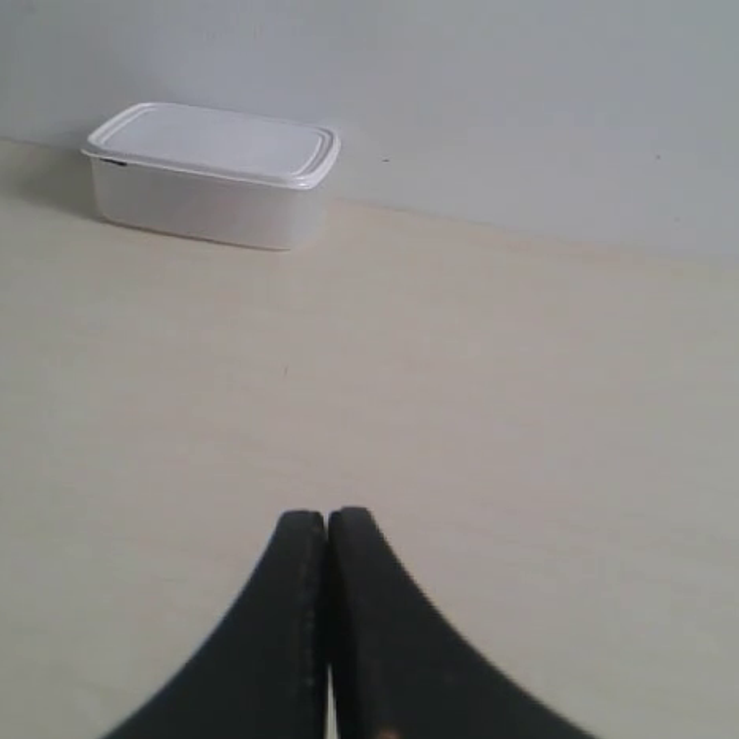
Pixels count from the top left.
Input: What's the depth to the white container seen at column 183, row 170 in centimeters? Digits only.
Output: 59.2
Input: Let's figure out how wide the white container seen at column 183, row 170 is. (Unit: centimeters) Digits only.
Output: 18.4
